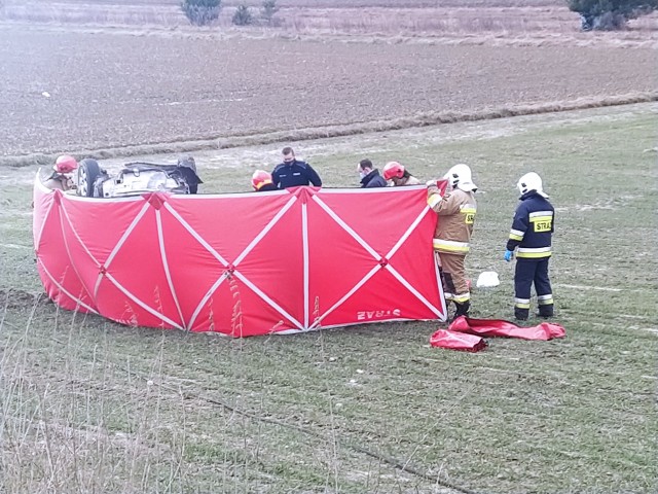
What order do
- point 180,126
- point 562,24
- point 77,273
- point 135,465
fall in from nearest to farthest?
point 135,465 → point 77,273 → point 180,126 → point 562,24

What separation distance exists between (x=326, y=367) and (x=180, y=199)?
8.74ft

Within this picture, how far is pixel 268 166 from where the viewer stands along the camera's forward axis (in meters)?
22.6

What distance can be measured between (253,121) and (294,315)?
18.2 meters

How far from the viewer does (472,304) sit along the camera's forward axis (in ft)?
39.3

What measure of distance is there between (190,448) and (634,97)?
27603 mm

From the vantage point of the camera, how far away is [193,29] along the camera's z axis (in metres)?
60.2

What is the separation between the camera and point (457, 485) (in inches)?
273

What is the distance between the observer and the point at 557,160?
73.8 feet

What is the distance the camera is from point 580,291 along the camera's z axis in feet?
40.0

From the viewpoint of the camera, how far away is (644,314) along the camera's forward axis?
1112 centimetres

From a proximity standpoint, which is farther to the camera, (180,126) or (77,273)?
(180,126)

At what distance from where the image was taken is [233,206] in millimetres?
10828

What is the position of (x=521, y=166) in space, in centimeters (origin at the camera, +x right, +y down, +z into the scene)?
(432, -181, 2202)

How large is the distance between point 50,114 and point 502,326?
2206cm

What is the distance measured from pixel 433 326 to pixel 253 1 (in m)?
71.5

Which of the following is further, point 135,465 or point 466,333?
point 466,333

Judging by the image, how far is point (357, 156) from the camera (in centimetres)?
2366

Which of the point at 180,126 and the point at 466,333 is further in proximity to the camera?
the point at 180,126

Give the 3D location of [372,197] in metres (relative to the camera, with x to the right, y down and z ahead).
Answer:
(0.49, -0.56, 10.96)

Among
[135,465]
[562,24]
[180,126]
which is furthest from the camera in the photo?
[562,24]

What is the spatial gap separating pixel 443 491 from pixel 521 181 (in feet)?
16.2

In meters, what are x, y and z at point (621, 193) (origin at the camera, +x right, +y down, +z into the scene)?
(5.47, -0.99, 18.38)
